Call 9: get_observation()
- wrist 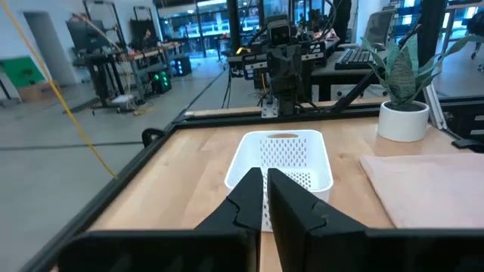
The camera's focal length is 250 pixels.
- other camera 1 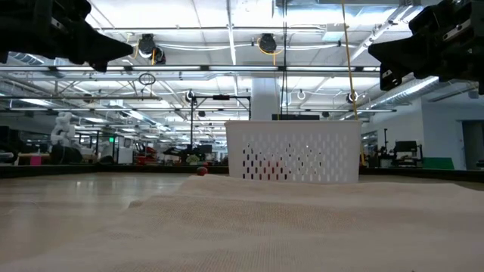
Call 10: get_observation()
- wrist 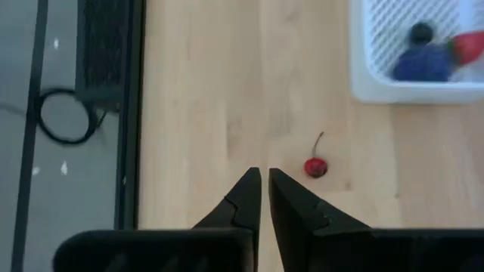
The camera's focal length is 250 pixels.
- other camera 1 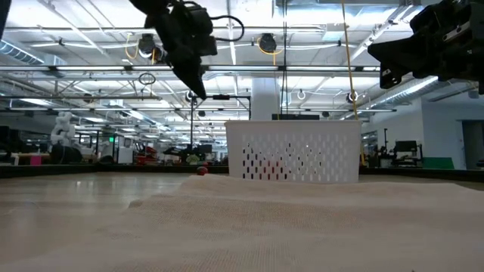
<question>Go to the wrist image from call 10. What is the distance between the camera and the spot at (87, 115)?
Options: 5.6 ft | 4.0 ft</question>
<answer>4.0 ft</answer>
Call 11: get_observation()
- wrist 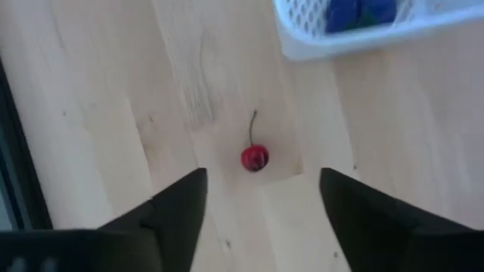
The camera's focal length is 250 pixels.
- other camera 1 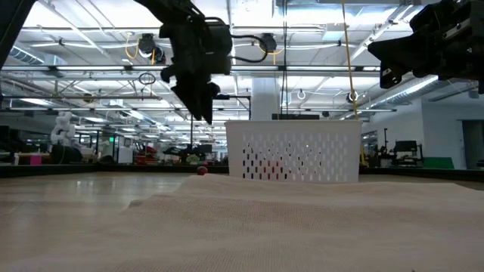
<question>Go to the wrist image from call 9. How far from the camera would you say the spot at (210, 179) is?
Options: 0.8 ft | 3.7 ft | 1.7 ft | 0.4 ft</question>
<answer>1.7 ft</answer>
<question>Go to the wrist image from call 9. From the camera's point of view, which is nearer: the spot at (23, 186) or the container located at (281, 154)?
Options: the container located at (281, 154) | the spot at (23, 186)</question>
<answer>the container located at (281, 154)</answer>
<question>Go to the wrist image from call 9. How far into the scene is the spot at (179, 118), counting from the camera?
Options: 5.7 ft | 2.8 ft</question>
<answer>2.8 ft</answer>
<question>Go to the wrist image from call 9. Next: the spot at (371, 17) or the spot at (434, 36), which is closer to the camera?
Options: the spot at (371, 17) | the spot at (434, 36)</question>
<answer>the spot at (434, 36)</answer>
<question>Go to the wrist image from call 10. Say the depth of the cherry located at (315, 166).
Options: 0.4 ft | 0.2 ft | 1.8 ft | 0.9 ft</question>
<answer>0.9 ft</answer>
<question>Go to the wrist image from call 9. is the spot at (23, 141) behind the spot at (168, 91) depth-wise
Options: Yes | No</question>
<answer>No</answer>
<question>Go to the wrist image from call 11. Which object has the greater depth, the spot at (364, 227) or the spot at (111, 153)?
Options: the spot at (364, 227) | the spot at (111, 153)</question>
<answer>the spot at (111, 153)</answer>
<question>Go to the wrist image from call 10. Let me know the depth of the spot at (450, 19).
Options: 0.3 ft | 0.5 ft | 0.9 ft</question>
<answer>0.9 ft</answer>
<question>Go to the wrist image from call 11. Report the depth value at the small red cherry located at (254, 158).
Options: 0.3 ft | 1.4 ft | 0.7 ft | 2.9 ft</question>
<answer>0.7 ft</answer>
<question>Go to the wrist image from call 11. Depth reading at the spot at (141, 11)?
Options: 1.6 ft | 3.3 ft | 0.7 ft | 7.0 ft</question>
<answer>0.7 ft</answer>
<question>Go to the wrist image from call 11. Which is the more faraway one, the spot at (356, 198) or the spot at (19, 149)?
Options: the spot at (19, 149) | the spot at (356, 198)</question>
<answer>the spot at (19, 149)</answer>
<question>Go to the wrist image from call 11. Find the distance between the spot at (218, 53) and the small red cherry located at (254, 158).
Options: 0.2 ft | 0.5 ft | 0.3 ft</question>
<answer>0.3 ft</answer>
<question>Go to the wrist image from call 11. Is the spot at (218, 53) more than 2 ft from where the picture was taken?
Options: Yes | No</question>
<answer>No</answer>
